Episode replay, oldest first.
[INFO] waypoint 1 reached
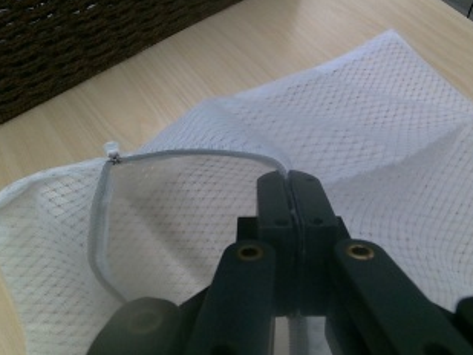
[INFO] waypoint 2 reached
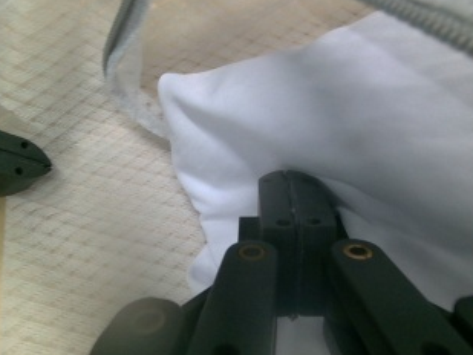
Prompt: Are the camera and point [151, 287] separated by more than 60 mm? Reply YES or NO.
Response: YES.

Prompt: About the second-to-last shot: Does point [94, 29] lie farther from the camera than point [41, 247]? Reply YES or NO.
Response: YES.

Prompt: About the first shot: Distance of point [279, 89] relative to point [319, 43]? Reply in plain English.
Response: approx 77 mm

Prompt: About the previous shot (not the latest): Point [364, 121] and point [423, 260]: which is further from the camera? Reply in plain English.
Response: Point [364, 121], by depth.

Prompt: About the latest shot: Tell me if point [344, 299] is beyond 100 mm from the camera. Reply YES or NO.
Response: NO.

